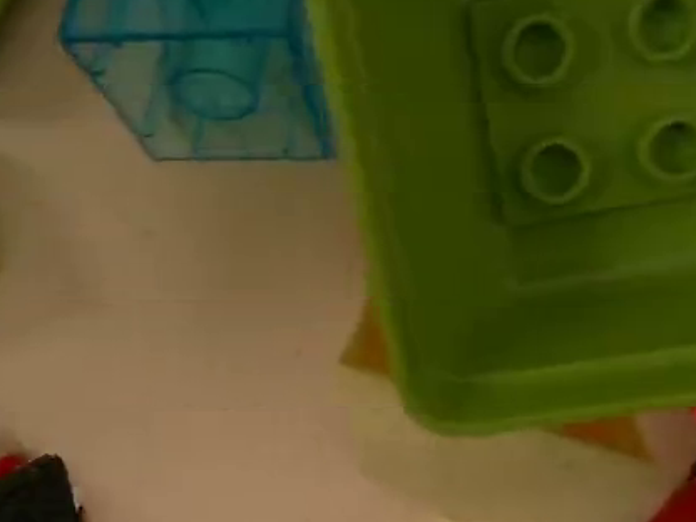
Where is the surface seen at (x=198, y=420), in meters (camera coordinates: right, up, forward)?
(-0.031, -0.033, 0.139)

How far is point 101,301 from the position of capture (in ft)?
0.439

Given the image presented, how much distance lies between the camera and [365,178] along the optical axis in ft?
0.232

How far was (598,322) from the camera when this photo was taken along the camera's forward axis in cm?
8.7

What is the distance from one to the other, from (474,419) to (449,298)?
0.016 meters

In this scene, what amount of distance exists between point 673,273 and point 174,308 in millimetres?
91

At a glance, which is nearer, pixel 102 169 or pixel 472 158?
pixel 472 158

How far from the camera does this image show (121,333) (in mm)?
135

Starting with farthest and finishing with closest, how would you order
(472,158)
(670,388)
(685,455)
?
1. (685,455)
2. (472,158)
3. (670,388)

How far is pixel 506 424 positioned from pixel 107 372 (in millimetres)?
93

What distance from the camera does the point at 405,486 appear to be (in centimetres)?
13.2

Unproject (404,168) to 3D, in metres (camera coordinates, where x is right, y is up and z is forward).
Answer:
(0.007, 0.011, 0.078)

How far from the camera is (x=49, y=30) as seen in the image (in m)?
0.119

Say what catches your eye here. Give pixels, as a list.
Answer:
- clear blue block (201, 12)

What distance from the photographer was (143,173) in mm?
124

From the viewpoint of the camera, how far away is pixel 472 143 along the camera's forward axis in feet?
0.305

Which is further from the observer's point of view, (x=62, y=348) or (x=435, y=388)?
(x=62, y=348)

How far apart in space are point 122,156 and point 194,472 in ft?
0.225
